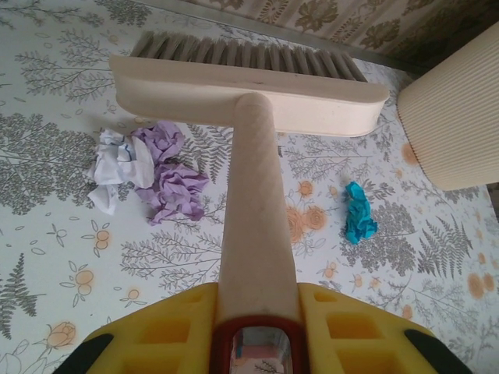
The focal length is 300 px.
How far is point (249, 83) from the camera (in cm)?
15.5
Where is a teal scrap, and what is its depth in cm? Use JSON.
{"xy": [359, 214], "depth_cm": 37.8}
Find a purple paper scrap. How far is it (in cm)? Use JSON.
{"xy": [171, 183], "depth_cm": 28.8}
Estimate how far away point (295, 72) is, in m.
0.179
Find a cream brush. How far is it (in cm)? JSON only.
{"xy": [234, 93], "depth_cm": 15.4}
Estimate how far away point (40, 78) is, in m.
0.280
